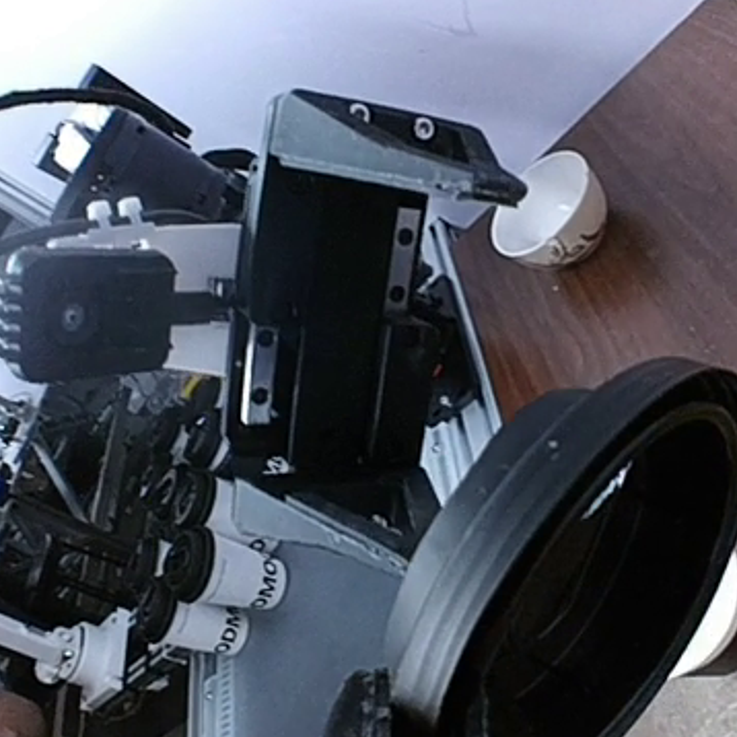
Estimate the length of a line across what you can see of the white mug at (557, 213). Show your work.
True size ~ 10.5 cm
Opposite edges: (521, 263), (590, 168)
Apparent size = sqrt((590 - 521)**2 + (263 - 168)**2) = 117 px
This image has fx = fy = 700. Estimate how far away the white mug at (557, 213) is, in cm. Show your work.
Distance = focal length * true size / apparent size = 700 * 10.5 / 117 = 62.8 cm
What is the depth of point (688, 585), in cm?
13.0
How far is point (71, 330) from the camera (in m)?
0.170
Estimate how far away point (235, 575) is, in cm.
71.6
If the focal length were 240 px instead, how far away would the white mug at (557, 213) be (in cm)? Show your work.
Distance = focal length * true size / apparent size = 240 * 10.5 / 117 = 21.5 cm
